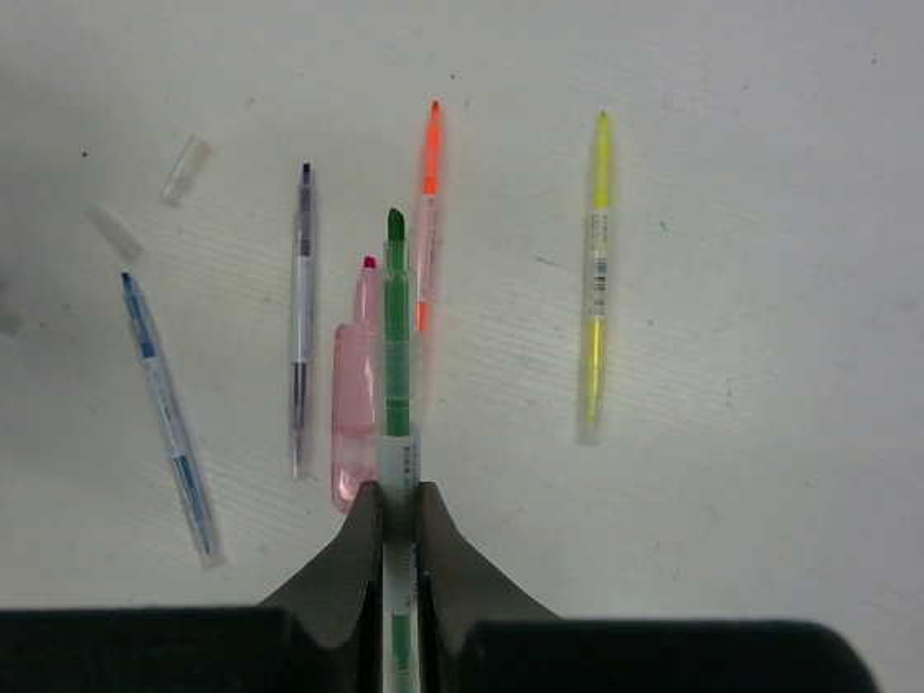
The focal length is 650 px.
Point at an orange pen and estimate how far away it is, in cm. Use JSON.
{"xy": [423, 251], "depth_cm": 28.9}
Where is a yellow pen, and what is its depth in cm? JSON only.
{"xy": [596, 287], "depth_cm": 27.6}
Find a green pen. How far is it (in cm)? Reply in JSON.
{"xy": [398, 444], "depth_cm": 13.2}
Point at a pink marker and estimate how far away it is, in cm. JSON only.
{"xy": [353, 461], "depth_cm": 28.9}
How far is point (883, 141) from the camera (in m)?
0.272
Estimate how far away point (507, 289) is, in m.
0.288
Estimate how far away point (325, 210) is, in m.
0.300
